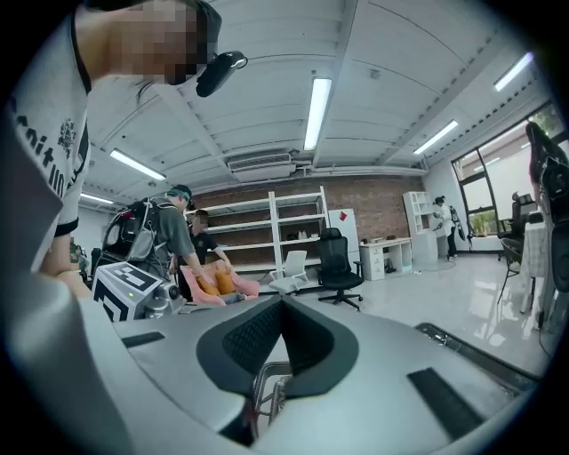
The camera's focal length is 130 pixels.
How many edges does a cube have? Twelve edges
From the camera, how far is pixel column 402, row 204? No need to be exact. About 2.3 metres from the camera.
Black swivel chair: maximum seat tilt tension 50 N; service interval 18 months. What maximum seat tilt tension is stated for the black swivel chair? 50 N
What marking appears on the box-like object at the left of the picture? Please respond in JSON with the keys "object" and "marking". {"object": "box-like object", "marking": "black and white blocky pattern"}
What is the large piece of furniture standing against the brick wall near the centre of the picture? It is a white shelving unit with several open shelves.
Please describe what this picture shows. The picture is a fisheye view of a bright indoor workspace with several people on the left, along with chairs, shelves and desks, seen past a dark-tipped gripper in the foreground.
